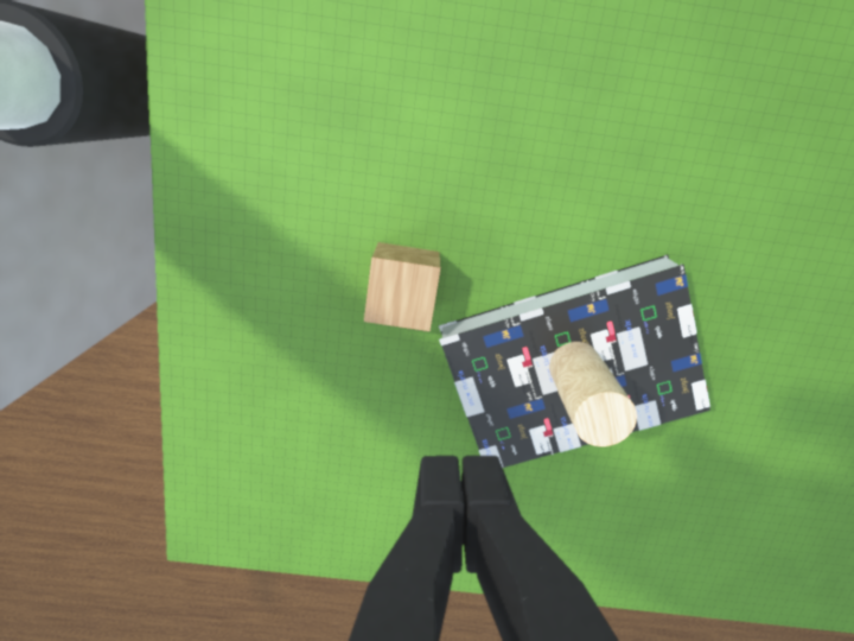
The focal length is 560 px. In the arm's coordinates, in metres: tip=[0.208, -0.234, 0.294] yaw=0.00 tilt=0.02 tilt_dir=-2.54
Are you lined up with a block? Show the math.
Block: pixel (402, 286)
Where the gripper would land: (440, 239)
Error right in the image ≈ -0.027 m
Error up in the image ≈ -0.022 m
Image right, in the arm's axes = (cos(yaw), sin(yaw)) = (cos(0.00), sin(0.00)) = (1.000, 0.000)
Image up, in the arm's axes = (-sin(yaw), cos(yaw)) = (0.000, 1.000)
Move = error right · image right + error up · image up = -0.027 · (1.000, 0.000) + (-0.022) · (0.000, 1.000) = (-0.027, -0.022) m
New position = tip + move = (0.208, -0.234) + (-0.027, -0.022) = (0.181, -0.256) m
Length of the move = √((-0.027)² + (-0.022)²) = 0.035 m
Lined up (within 0.02 m)? 0.035 ≥ 0.02, so no
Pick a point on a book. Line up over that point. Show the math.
Book: pixel (593, 313)
Where the gripper would land: (440, 239)
Error right in the image ≈ 0.113 m
Error up in the image ≈ -0.048 m
Image right, in the arm's axes = (cos(yaw), sin(yaw)) = (cos(0.00), sin(0.00)) = (1.000, 0.000)
Image up, in the arm's axes = (-sin(yaw), cos(yaw)) = (0.000, 1.000)
Move = error right · image right + error up · image up = 0.113 · (1.000, 0.000) + (-0.048) · (0.000, 1.000) = (0.113, -0.048) m
New position = tip + move = (0.208, -0.234) + (0.113, -0.048) = (0.321, -0.282) m
Length of the move = √(0.113² + (-0.048)²) = 0.123 m
Lined up before the move (within 0.02 m)? 0.123 ≥ 0.02, so no
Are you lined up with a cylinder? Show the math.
Cylinder: pixel (592, 395)
Where the gripper would land: (440, 239)
Error right in the image ≈ 0.093 m
Error up in the image ≈ -0.073 m
Image right, in the arm's axes = (cos(yaw), sin(yaw)) = (cos(0.00), sin(0.00)) = (1.000, 0.000)
Image up, in the arm's axes = (-sin(yaw), cos(yaw)) = (0.000, 1.000)
Move = error right · image right + error up · image up = 0.093 · (1.000, 0.000) + (-0.073) · (0.000, 1.000) = (0.093, -0.073) m
New position = tip + move = (0.208, -0.234) + (0.093, -0.073) = (0.301, -0.307) m
Length of the move = √(0.093² + (-0.073)²) = 0.118 m
Lined up (within 0.02 m)? 0.118 ≥ 0.02, so no
